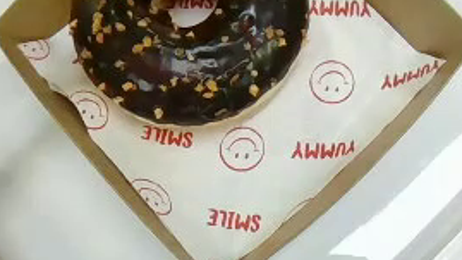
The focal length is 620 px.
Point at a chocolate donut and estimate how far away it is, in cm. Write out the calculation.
Pixel: (196, 74)
Endpoints: (72, 12), (306, 12)
Size in the image = 306 - 72 = 234 px
Actual size ≈ 8.7 cm
Depth = focal length · actual size / size in the image = 620 · 8.7 / 234 = 23.1 cm
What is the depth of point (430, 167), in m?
0.22
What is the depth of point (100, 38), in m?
0.22
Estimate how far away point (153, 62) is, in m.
0.22
